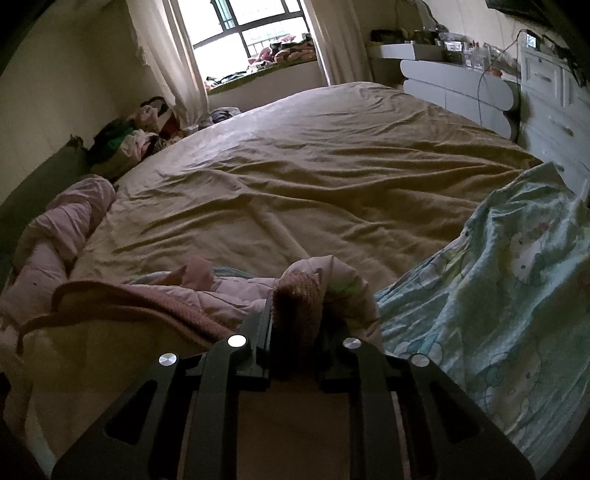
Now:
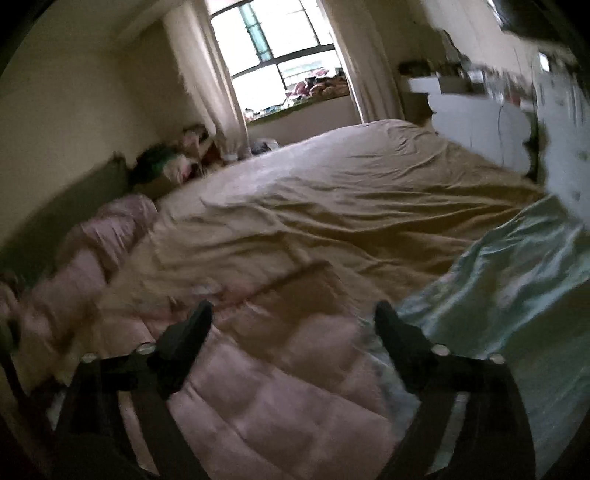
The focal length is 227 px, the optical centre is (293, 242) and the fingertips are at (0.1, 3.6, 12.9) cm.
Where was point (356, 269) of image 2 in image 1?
[341, 234]
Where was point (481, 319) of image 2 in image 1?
[500, 294]
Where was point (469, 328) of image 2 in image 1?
[490, 305]
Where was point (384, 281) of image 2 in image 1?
[379, 249]
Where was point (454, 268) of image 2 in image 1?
[464, 231]
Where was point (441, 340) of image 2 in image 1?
[464, 323]
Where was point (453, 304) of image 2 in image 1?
[472, 275]
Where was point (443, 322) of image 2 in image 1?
[463, 298]
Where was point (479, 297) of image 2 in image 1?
[496, 268]
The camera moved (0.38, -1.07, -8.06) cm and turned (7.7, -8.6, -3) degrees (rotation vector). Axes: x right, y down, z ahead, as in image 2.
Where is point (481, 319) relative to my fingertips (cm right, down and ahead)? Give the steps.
Match in image 1: (500, 294)
Lens distortion: too large to triangulate
Estimated depth ~ 19.3 cm
Right of the camera ~ 23.0 cm
Down from the camera ~ 9.4 cm
Offset = (right, down, depth) - fingertips = (23.0, 9.4, 19.3) - (0.1, 3.6, 12.9) = (22.9, 5.8, 6.4) cm
Between the fingers? no
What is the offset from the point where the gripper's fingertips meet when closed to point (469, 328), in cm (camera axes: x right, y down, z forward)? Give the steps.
Match in image 1: (490, 305)
Lens distortion: too large to triangulate
Estimated depth ~ 19.2 cm
Right of the camera ~ 20.7 cm
Down from the camera ~ 10.2 cm
Offset = (right, down, depth) - fingertips = (20.7, 10.2, 19.2) - (0.1, 3.6, 12.9) = (20.6, 6.6, 6.3) cm
Between the fingers? no
